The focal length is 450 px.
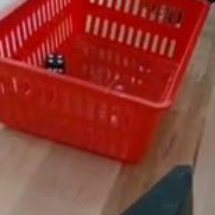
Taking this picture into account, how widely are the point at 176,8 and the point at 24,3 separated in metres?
0.115

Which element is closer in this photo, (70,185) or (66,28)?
(70,185)

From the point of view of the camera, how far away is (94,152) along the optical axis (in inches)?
11.08

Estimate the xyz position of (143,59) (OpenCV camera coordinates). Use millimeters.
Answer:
(30, -39, 371)

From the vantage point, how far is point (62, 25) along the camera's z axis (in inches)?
14.31

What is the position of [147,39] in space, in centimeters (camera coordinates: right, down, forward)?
(3.3, -5.5, 37.0)

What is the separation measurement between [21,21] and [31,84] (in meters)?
0.067

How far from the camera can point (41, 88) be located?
0.255 metres

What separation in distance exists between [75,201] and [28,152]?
4.6cm

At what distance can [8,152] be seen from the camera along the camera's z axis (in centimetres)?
27.7

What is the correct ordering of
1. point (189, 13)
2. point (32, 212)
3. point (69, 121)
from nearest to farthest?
point (32, 212) < point (69, 121) < point (189, 13)

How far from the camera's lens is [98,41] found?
0.381 m

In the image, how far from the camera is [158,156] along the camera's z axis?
0.935 feet

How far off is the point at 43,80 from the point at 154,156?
8.4 centimetres

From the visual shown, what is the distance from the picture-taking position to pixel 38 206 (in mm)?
247

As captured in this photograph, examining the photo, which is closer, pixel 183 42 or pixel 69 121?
pixel 69 121

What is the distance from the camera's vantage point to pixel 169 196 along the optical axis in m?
0.088

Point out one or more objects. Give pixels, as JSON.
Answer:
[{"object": "red mesh basket", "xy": [94, 59]}]
